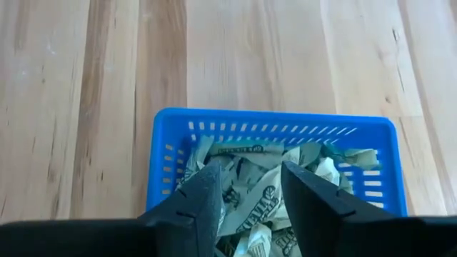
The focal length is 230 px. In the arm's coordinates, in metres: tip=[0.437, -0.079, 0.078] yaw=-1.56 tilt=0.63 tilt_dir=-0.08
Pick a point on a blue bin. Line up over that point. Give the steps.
Blue bin: pixel (183, 124)
Spot straight below the gripper: (242, 177)
Error right in the image ≈ -0.042 m
Error up in the image ≈ 0.033 m
Image right, in the arm's axes = (cos(yaw), sin(yaw)) = (cos(-1.56), sin(-1.56)) = (0.011, -1.000)
Image up, in the arm's axes = (-sin(yaw), cos(yaw)) = (1.000, 0.011)
Move = error right × image right + error up × image up = -0.042 × (0.011, -1.000) + 0.033 × (1.000, 0.011) = (0.033, 0.042) m
New position = tip + move = (0.437, -0.079) + (0.033, 0.042) = (0.470, -0.037) m
Length of the move = √(0.033² + 0.042²) = 0.053 m
Lined up before the move (within 0.02 m)? 0.053 ≥ 0.02, so no
